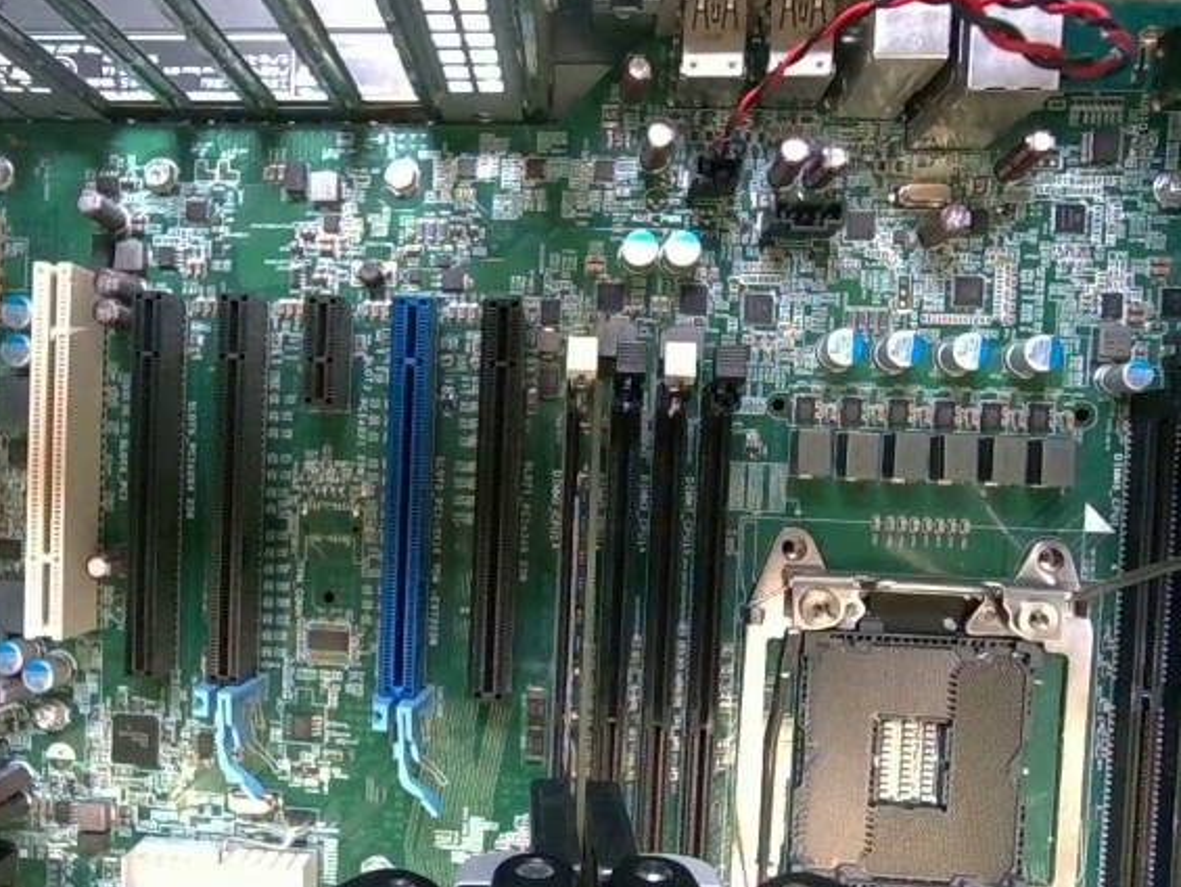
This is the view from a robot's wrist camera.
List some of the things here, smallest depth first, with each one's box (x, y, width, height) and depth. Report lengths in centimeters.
silver cylindrical capacitor: [993, 130, 65, 52]; 16.9 cm
silver cylindrical capacitor: [916, 203, 56, 46]; 17.2 cm
silver cylindrical capacitor: [1093, 360, 63, 35]; 17.4 cm
silver cylindrical capacitor: [1003, 335, 61, 44]; 17.5 cm
silver cylindrical capacitor: [640, 121, 37, 53]; 17.6 cm
silver cylindrical capacitor: [934, 333, 57, 44]; 17.6 cm
black expansion slot: [679, 345, 67, 513]; 17.7 cm
silver cylindrical capacitor: [872, 331, 52, 43]; 17.8 cm
white expansion slot: [23, 261, 82, 379]; 18.5 cm
black memory slot: [638, 385, 50, 466]; 18.5 cm
blue expansion slot: [372, 297, 67, 519]; 18.5 cm
black expansion slot: [468, 299, 57, 400]; 18.7 cm
black expansion slot: [205, 293, 63, 391]; 18.7 cm
black expansion slot: [592, 341, 54, 439]; 18.9 cm
silver cylindrical capacitor: [77, 188, 53, 46]; 18.9 cm
black expansion slot: [125, 291, 61, 387]; 19.2 cm

